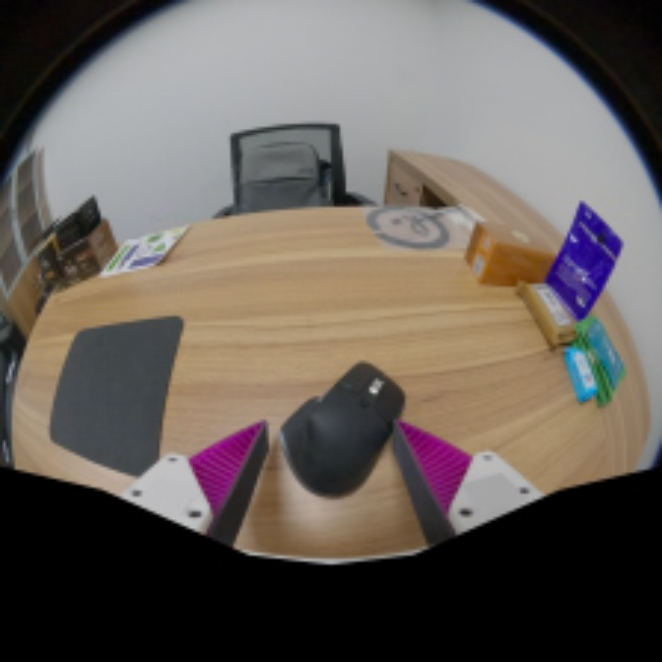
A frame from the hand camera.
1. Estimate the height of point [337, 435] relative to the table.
1.8 inches
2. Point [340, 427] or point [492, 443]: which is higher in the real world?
Point [340, 427]
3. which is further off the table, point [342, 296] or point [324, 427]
Point [324, 427]
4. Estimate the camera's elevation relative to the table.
8.7 inches
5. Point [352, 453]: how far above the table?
1.4 inches
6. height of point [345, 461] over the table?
1.3 inches
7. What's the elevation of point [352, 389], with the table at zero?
1.6 inches
